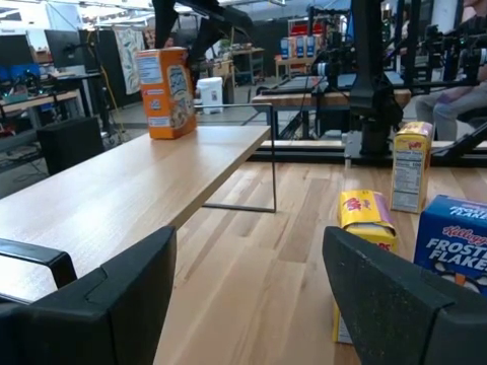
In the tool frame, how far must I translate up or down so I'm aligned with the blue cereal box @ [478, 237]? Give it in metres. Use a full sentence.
The up/down offset of the blue cereal box @ [478, 237] from the tool axis, in the gripper's frame, is 0.066 m down.
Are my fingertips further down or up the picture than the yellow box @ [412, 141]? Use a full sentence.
In the picture, the fingertips appear further down.
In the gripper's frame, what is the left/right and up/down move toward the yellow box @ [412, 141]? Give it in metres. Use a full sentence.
In the end effector's frame, pointing the fingers straight at the yellow box @ [412, 141] calls for a shift of 0.257 m to the right and 0.045 m down.
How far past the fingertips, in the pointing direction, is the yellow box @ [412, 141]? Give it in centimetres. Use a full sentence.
The along-axis distance from the fingertips to the yellow box @ [412, 141] works out to 36.5 cm.
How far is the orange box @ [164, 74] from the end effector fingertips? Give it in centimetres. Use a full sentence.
The orange box @ [164, 74] lies roughly 38.3 cm from the fingertips.
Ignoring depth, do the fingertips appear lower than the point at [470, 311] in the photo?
No.
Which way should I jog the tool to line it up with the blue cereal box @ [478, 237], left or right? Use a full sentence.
Aligning the TCP with the blue cereal box @ [478, 237] requires a shift to the right.
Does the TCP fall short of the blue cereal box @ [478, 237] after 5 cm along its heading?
Yes.
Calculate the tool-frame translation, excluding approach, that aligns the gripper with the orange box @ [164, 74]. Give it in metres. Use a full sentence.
Aligning the claw with the orange box @ [164, 74] in the gripper's frame takes 0.092 m to the left and 0.045 m up.
